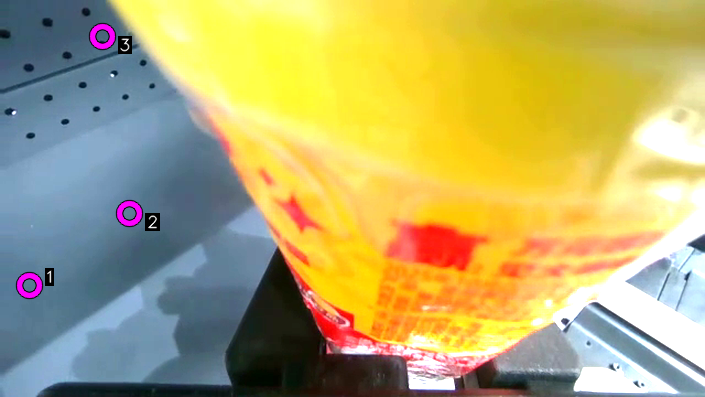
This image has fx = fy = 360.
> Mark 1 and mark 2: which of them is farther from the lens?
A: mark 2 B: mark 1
A: mark 2
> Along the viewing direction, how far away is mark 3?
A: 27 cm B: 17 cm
A: 27 cm
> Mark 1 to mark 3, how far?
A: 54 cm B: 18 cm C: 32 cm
B: 18 cm
